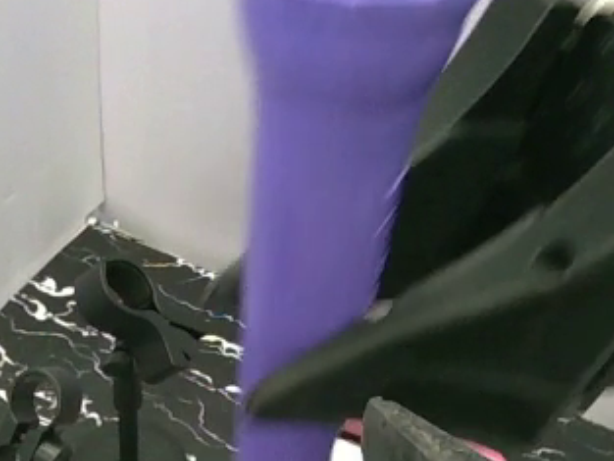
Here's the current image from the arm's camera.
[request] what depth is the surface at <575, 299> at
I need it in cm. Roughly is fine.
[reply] About 19 cm
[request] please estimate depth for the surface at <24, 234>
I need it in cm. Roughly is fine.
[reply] About 84 cm
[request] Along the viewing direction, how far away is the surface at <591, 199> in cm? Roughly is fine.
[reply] About 18 cm
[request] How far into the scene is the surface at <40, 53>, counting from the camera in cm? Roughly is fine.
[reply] About 76 cm
